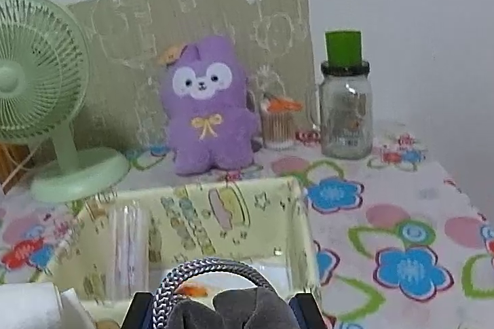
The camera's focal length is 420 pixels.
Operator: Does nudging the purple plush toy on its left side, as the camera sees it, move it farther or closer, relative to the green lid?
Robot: Closer
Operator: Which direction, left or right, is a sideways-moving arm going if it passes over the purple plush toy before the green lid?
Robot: Right
